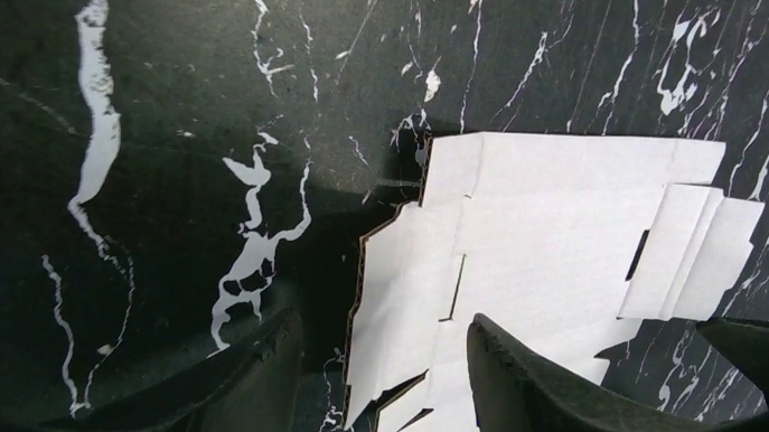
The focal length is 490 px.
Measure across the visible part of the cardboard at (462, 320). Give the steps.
True size ≈ 19.9 cm
Opposite edges: (346, 421), (676, 138)
Size in pixels = sqrt((676 - 346)^2 + (421 - 138)^2) = 435 px
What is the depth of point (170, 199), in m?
0.13
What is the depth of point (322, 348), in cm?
17.6
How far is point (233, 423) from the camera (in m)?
0.08
